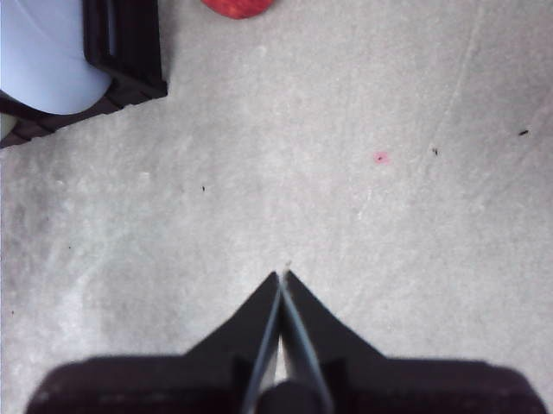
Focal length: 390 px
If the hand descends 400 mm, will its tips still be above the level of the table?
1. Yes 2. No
2
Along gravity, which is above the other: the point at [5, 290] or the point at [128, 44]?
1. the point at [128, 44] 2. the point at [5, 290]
1
